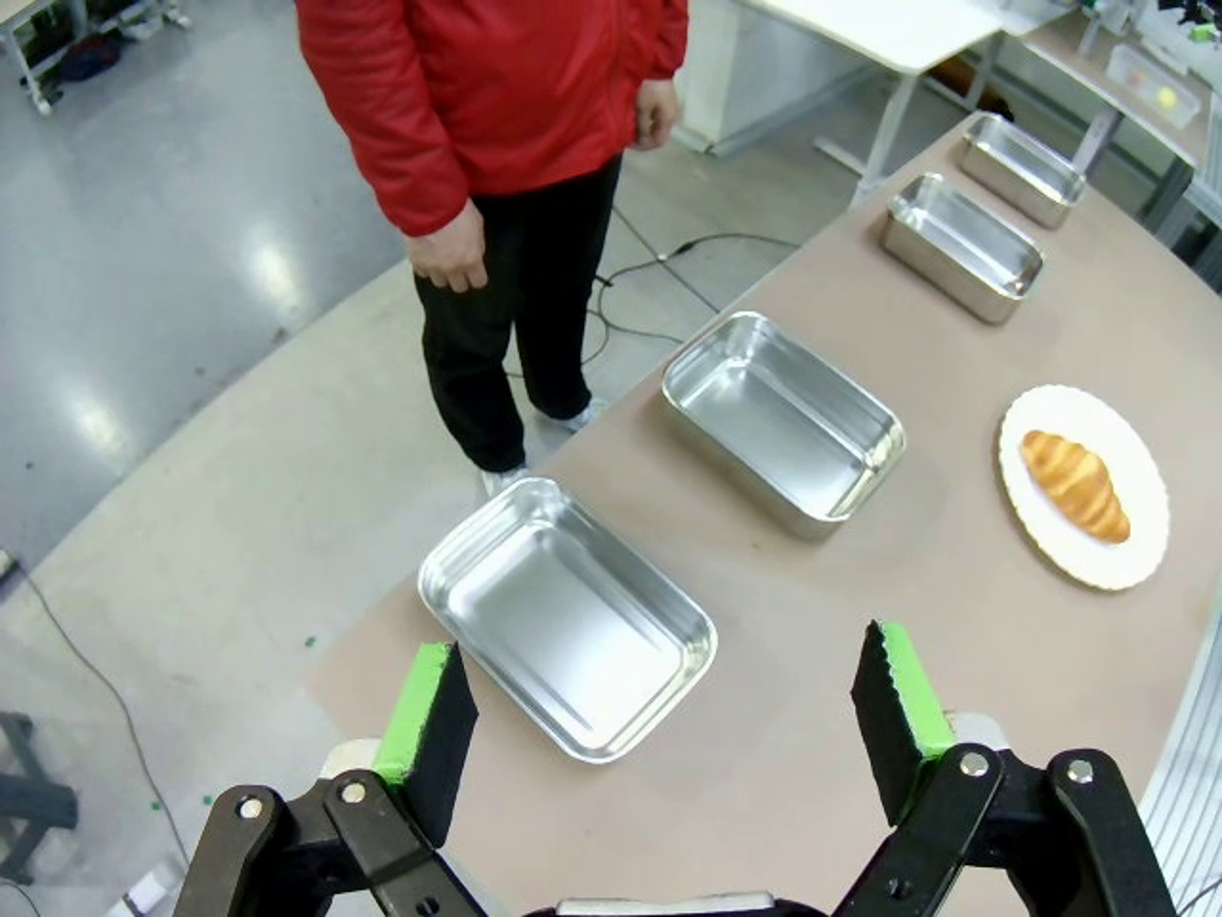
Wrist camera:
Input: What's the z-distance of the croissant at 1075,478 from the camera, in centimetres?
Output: 53.2 cm
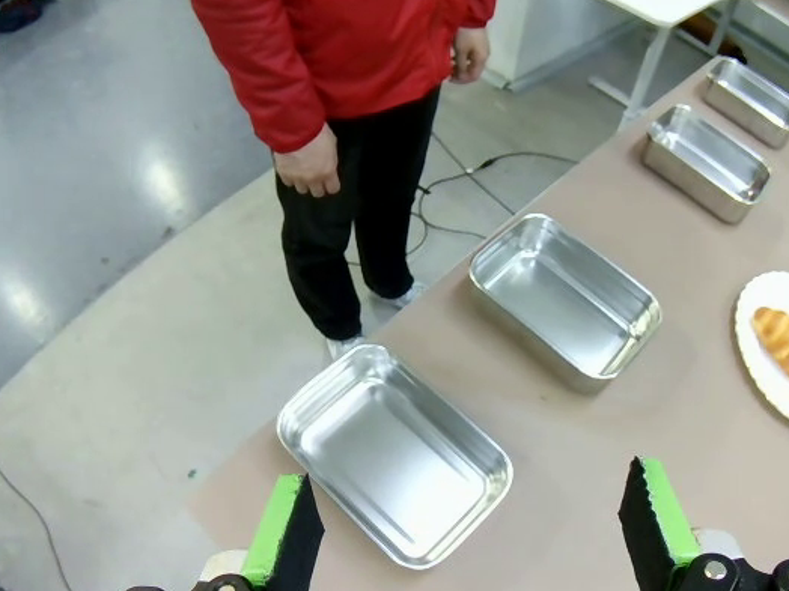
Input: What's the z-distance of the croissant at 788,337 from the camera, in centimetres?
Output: 54.0 cm
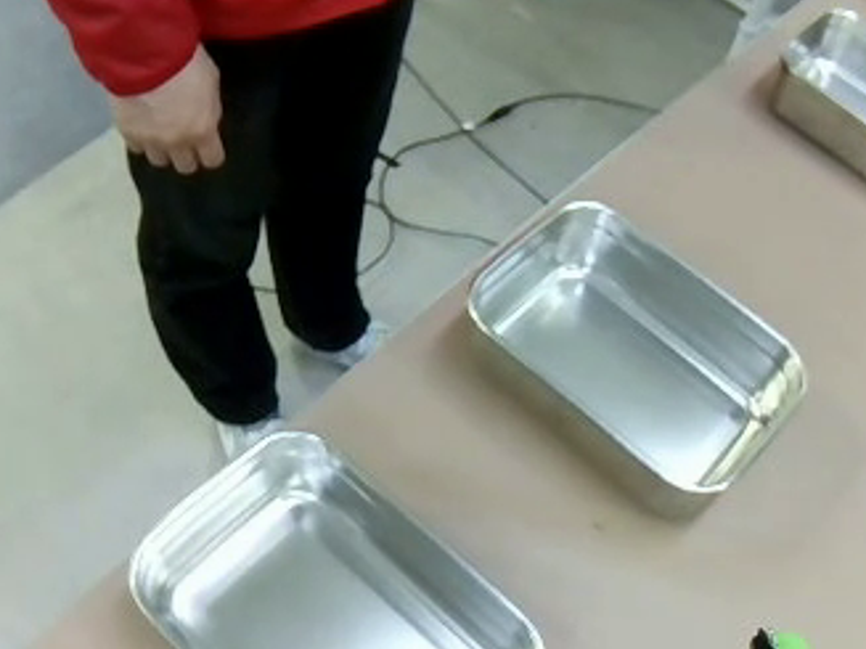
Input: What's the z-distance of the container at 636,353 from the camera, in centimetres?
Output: 58.8 cm
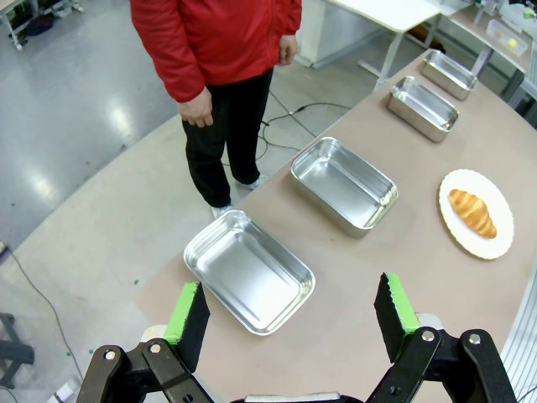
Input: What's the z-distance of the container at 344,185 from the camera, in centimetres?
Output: 58.8 cm
